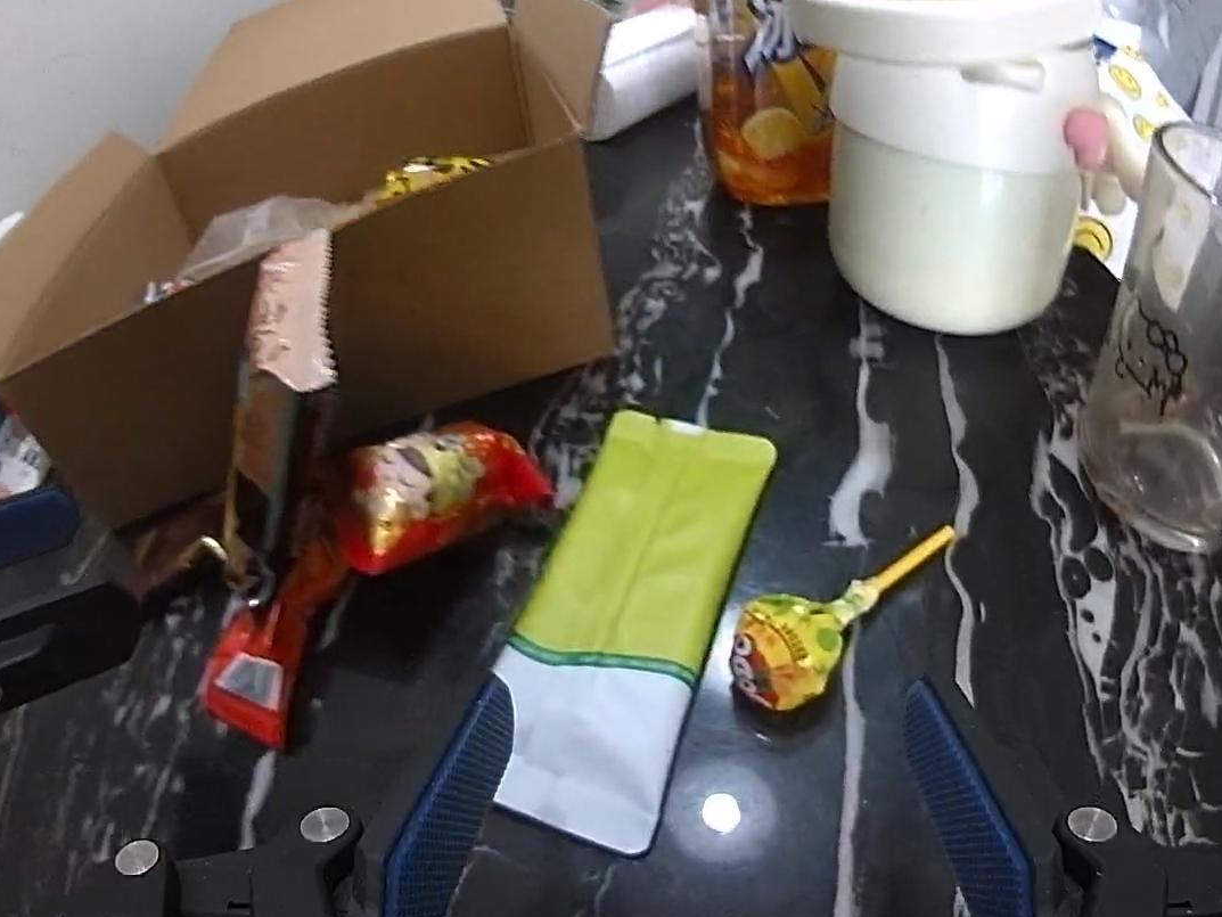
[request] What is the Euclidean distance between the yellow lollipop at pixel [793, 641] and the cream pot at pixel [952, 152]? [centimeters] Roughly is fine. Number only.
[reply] 15
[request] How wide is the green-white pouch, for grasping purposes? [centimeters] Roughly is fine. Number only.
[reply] 5
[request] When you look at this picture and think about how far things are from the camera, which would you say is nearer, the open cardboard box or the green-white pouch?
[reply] green-white pouch
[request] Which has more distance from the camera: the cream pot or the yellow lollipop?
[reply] cream pot
